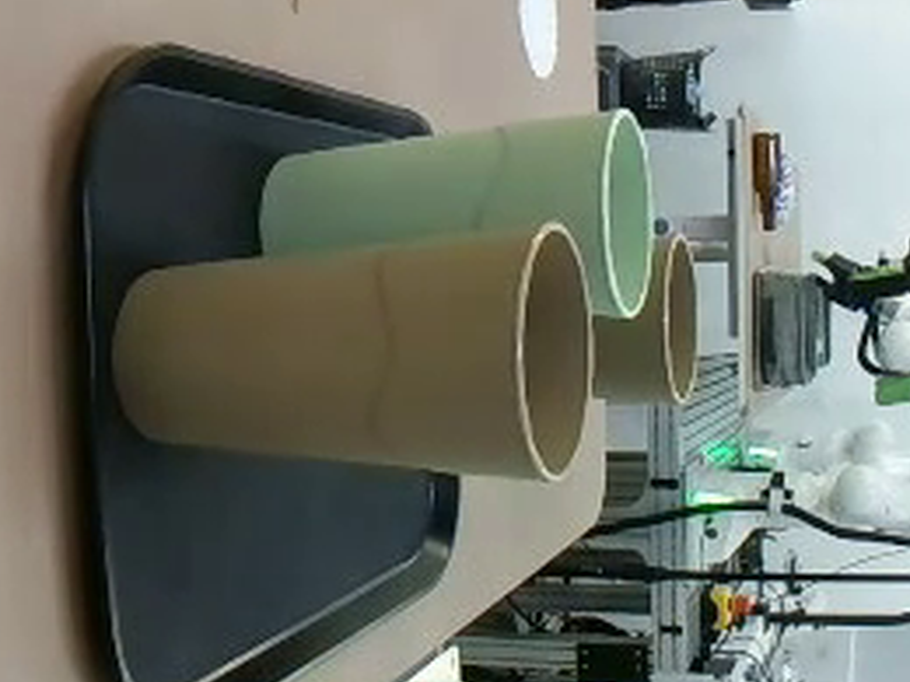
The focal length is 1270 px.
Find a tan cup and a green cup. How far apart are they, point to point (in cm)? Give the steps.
Tan cup: at (432, 358), depth ≈ 38.3 cm
Green cup: at (572, 169), depth ≈ 47.6 cm
Offset across the image ≈ 8.6 cm
Depth offset = 47.6 − 38.3 = 9.3 cm
Straight-line distance = √(offset across the image² + depth offset²) = √(8.6² + 9.3²) = 12.7 cm
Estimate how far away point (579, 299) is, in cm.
44.5
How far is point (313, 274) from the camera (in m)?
0.405
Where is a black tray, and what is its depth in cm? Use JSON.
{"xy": [232, 561], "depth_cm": 50.4}
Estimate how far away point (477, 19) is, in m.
0.802
